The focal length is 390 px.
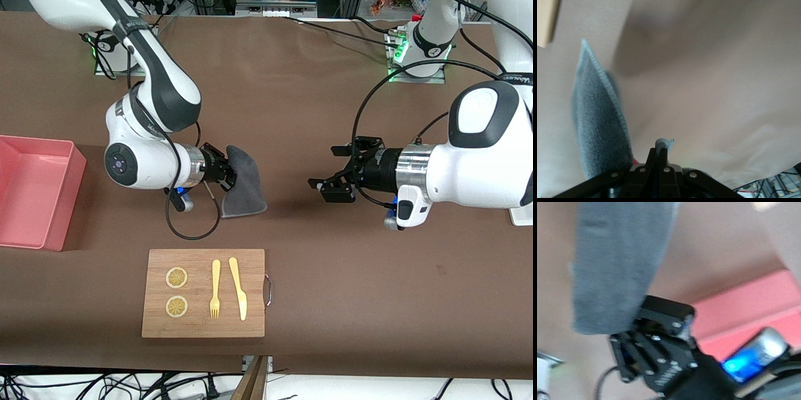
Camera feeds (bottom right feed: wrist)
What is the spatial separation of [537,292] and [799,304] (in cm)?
54.3

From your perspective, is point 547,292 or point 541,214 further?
point 547,292

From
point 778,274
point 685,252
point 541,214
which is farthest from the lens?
point 778,274

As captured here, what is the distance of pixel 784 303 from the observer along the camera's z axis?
2.934 ft

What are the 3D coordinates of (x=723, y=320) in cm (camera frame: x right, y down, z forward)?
(11.7, 4.1, 92.3)

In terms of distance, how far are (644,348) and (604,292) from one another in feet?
0.314

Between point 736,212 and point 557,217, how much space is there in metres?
0.307

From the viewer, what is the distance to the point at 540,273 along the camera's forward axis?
70.2cm

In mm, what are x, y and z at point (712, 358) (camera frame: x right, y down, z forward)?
(49, 69, 497)

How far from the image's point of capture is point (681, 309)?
47.7cm

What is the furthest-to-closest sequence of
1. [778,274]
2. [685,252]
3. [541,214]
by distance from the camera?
[778,274]
[685,252]
[541,214]

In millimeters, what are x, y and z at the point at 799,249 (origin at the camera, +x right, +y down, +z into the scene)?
(263, -109, 863)

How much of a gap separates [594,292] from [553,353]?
650 mm

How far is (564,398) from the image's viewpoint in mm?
1385

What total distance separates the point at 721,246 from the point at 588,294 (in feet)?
1.309

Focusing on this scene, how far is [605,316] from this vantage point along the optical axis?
46.2 centimetres

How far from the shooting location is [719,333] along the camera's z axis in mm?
917

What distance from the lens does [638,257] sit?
437 millimetres

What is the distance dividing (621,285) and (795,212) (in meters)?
0.428

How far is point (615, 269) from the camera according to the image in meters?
0.432

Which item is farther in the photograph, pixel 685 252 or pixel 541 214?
pixel 685 252

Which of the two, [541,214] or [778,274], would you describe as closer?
[541,214]

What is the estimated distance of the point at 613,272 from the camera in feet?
1.423
